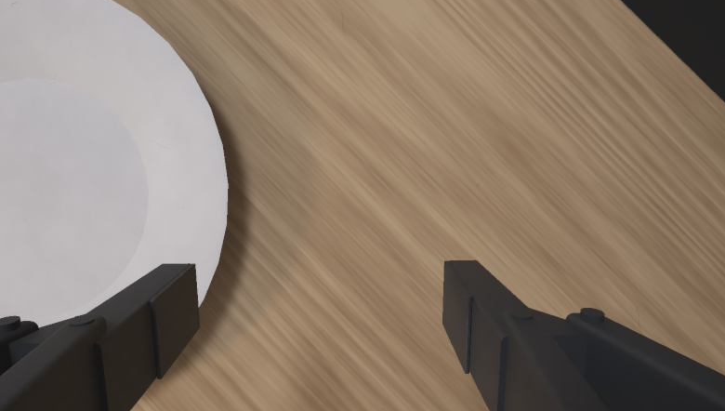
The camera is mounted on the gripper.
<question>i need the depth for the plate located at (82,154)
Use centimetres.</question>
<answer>22.9</answer>
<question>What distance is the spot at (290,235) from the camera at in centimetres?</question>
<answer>22.9</answer>
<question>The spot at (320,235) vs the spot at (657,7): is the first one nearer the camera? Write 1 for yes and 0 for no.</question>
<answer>1</answer>
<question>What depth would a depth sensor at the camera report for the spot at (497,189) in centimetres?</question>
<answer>22.6</answer>
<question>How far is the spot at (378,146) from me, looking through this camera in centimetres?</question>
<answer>22.8</answer>
